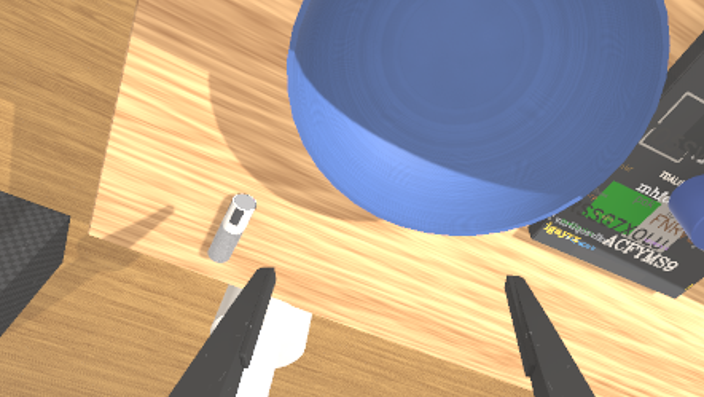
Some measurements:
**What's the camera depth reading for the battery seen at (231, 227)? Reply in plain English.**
The battery seen at (231, 227) appears at a camera distance of 36.8 centimetres.

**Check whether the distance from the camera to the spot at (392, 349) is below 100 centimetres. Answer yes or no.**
no

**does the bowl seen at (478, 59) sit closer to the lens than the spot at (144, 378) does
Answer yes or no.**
yes

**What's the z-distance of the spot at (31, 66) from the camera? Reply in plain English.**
The scene depth at the spot at (31, 66) is 105.4 centimetres.

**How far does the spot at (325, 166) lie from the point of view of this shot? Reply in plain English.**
From the viewpoint of this photo, the spot at (325, 166) is 26.5 centimetres away.

